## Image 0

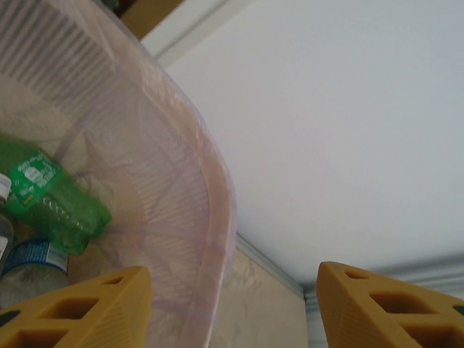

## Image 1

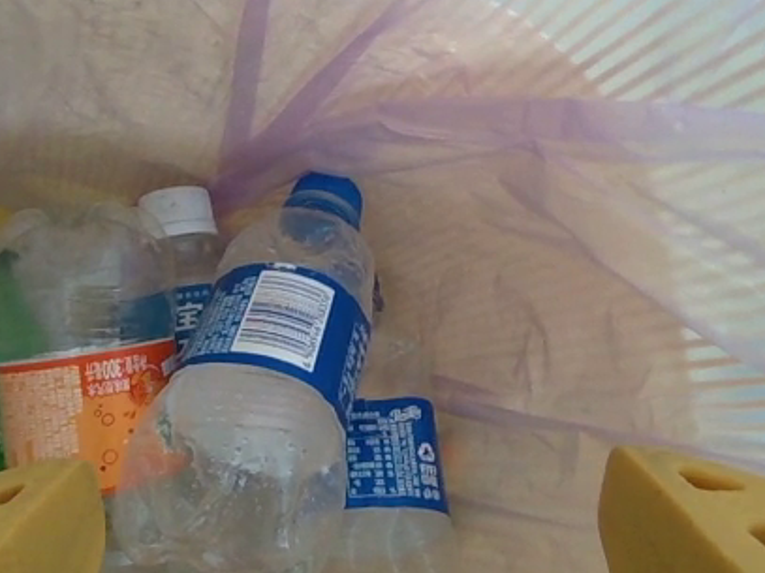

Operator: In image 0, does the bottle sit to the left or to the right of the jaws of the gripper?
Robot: left
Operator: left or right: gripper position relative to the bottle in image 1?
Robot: right
